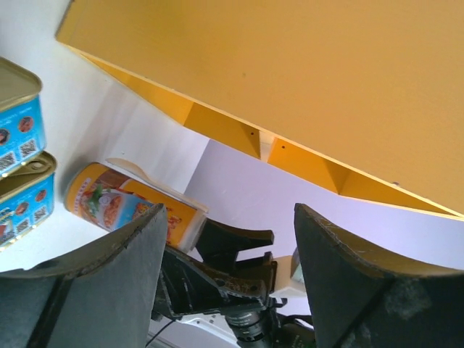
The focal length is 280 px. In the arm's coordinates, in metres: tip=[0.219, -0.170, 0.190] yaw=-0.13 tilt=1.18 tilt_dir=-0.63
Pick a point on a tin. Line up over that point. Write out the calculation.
Tin: at (22, 123)
Going straight down, the gripper lands at: (21, 113)
Gap right in the picture ≈ -0.005 m
Gap up in the picture ≈ -0.005 m
Picture right, in the arm's axes = (cos(yaw), sin(yaw)) = (cos(-0.13), sin(-0.13)) = (0.992, -0.130)
Picture up, in the arm's axes = (-sin(yaw), cos(yaw)) = (0.130, 0.992)
Move = gap right · picture right + gap up · picture up = -0.005 · (0.992, -0.130) + (-0.005) · (0.130, 0.992) = (-0.006, -0.004) m
Target = tip + move = (0.219, -0.170) + (-0.006, -0.004) = (0.213, -0.174) m
Length of the move = √((-0.006)² + (-0.004)²) = 0.007 m
Lined up already (within 0.02 m)? 0.007 < 0.02, so yes
